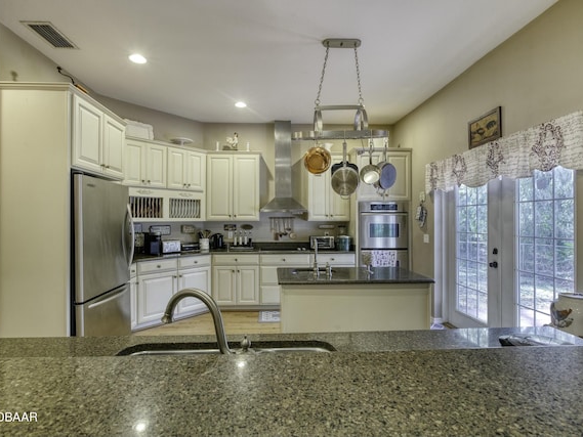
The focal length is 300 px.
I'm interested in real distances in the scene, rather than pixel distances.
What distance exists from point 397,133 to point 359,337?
4297mm

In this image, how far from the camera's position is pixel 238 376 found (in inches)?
21.5

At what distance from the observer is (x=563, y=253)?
7.00 ft

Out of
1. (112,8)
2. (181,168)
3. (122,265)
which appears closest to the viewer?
(112,8)

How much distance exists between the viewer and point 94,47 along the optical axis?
8.42 ft

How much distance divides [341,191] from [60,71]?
2.89 metres

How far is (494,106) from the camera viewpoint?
267 centimetres

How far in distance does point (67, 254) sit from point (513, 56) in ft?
12.4

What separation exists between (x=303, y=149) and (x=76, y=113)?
3.29m

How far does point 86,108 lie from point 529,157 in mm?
3389

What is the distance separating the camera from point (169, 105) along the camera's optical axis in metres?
3.96

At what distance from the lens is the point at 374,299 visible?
2406 millimetres

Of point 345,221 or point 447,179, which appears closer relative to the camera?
point 447,179

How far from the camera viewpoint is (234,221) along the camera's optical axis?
4.60 meters

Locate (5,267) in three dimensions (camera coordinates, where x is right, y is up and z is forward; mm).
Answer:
(-2023, -348, 2033)

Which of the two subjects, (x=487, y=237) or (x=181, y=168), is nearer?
(x=487, y=237)

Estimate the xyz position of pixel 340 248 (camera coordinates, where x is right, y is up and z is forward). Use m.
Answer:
(0.73, -0.44, 4.45)

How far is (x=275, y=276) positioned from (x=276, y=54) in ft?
9.13

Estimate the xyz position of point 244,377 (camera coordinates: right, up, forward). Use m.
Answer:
(-0.09, -0.29, 0.54)

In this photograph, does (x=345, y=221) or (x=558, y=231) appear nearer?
(x=558, y=231)

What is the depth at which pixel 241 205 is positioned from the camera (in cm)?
442

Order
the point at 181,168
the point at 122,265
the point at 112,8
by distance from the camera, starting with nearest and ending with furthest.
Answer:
1. the point at 112,8
2. the point at 122,265
3. the point at 181,168

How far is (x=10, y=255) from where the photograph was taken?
2.02 meters
